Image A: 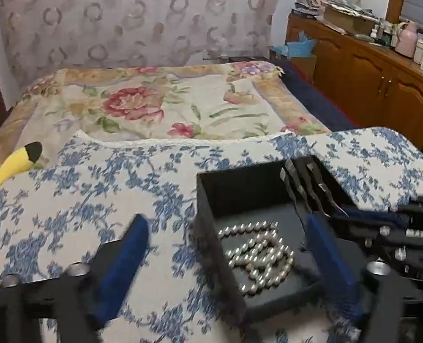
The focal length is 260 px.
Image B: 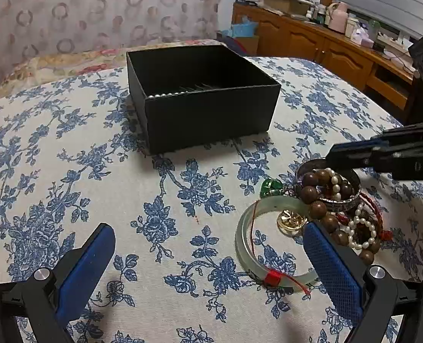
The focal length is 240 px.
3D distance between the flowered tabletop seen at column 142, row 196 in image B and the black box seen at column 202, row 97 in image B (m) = 0.091
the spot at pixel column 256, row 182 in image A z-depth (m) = 0.252
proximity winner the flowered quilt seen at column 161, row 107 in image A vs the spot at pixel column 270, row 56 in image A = flowered quilt seen at column 161, row 107 in image A
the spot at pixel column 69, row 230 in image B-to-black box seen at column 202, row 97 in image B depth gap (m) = 0.038
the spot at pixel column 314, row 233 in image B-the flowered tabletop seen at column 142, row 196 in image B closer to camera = spot at pixel column 314, row 233 in image B
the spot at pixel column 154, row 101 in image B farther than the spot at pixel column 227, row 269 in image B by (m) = 0.025
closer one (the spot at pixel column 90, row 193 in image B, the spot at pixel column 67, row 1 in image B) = spot at pixel column 90, row 193 in image B
